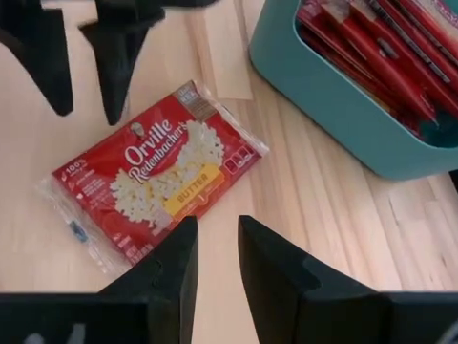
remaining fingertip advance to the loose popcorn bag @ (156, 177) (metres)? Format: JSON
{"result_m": 0.16}
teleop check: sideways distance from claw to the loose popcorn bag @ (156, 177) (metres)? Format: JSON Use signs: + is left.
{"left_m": 0.04}
